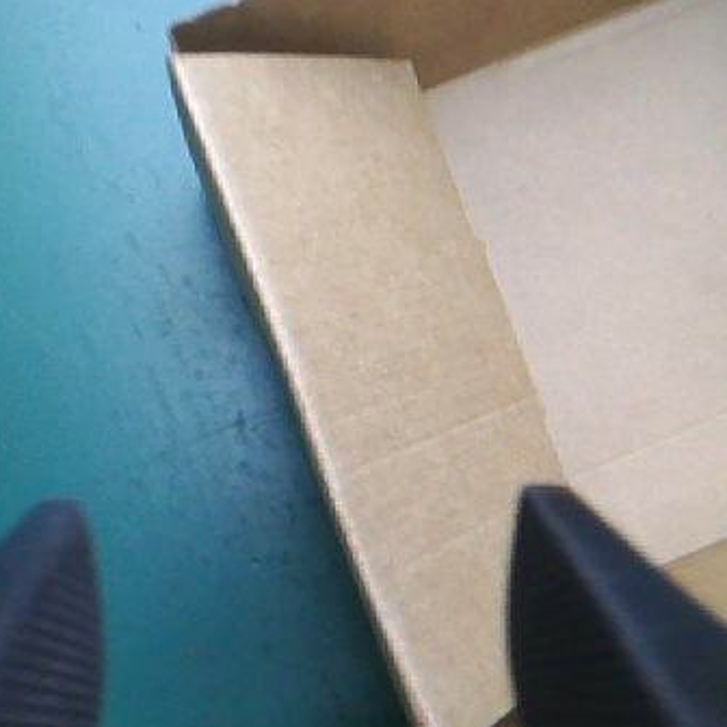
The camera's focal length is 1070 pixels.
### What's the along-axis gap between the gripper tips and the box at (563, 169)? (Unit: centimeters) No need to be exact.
~27 centimeters

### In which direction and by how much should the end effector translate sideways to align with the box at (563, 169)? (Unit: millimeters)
right: 96 millimeters

